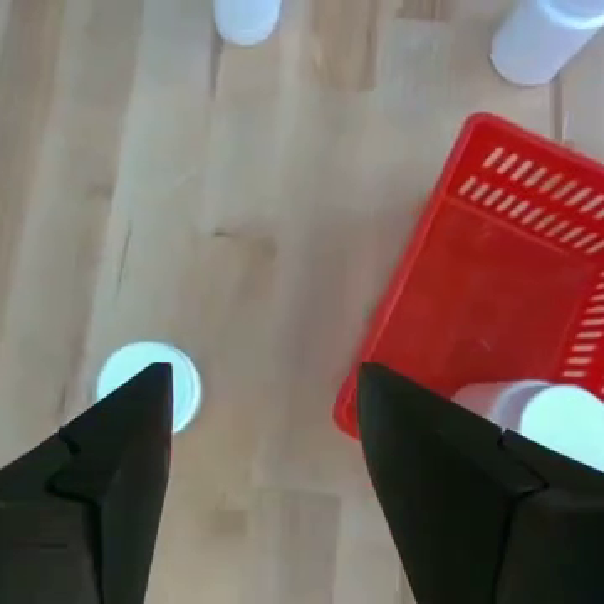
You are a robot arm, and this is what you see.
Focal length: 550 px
| sensor-to-white bottle at [547, 31] distance | 26.3cm |
| gripper advance to level with the red basket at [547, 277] | 17.0cm |
| alignment offset from the tool axis to the white bottle at [547, 31] | 14.5cm right, then 8.5cm up |
| the red basket offset from gripper (L/R) | 15.4cm right |
